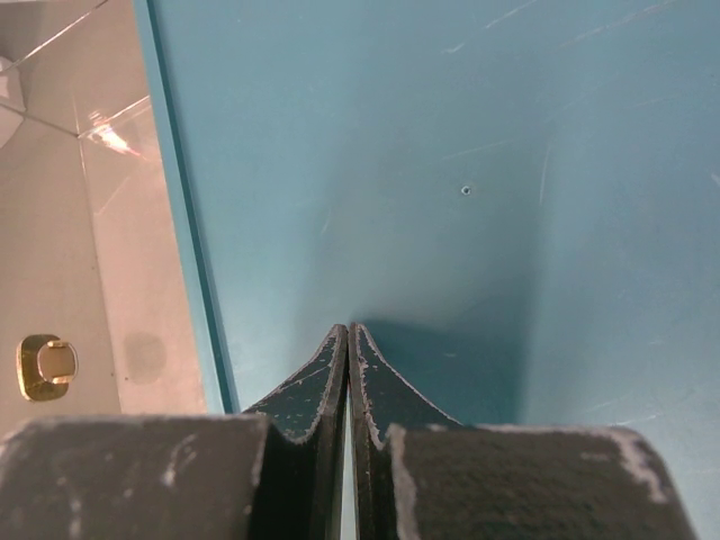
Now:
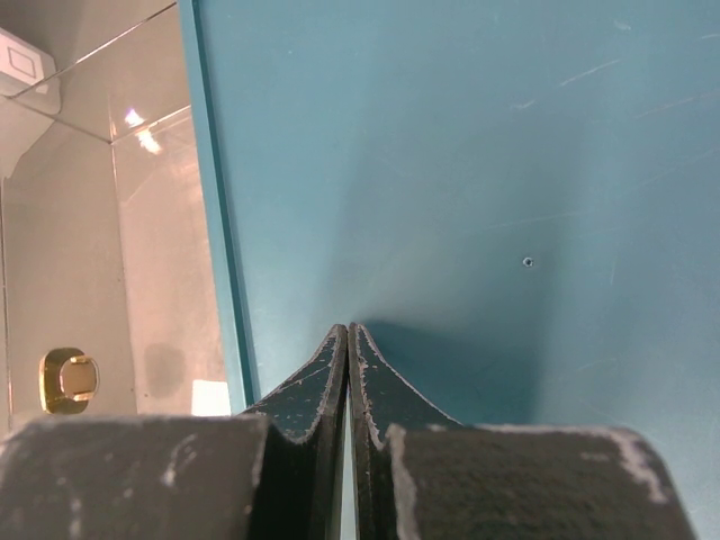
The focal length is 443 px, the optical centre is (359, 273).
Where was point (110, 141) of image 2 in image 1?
[77, 134]
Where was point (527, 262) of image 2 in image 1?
[465, 191]
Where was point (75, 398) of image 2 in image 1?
[54, 381]
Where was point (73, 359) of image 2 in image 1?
[50, 343]
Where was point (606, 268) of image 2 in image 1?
[540, 189]
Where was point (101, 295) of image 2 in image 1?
[76, 284]
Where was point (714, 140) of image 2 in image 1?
[626, 65]
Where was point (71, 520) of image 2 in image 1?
on the gripper
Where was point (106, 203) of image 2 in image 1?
[76, 194]
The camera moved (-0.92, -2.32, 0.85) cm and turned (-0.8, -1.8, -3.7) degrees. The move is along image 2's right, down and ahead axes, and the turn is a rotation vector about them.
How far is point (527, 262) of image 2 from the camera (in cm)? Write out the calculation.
Same point in image 1: (465, 191)
Lens distortion: small
With the camera's turn undone = (465, 191) rotated by (0.8, 1.8, 3.7) degrees = (485, 191)
Parallax in y = 191 - 262 = -71 px
Pixels from centre = 191 - 273 = -82 px
Depth = (focal length × move down - pixels from centre × move ahead) / parallax = (443 × (-2.32) - (-82) × 0.85) / (-71) = (-1027.76 - (-69.7)) / (-71) = -958.06 / (-71) = 13.5 cm
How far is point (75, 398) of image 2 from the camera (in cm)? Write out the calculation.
Same point in image 1: (54, 381)
Lens distortion: small
With the camera's turn undone = (54, 381) rotated by (0.8, 1.8, 3.7) degrees = (69, 353)
Parallax in y = 353 - 398 = -45 px
Pixels from centre = 353 - 273 = 80 px
Depth = (focal length × move down - pixels from centre × move ahead) / parallax = (443 × (-2.32) - 80 × 0.85) / (-45) = (-1027.76 - 68) / (-45) = -1095.76 / (-45) = 24.4 cm
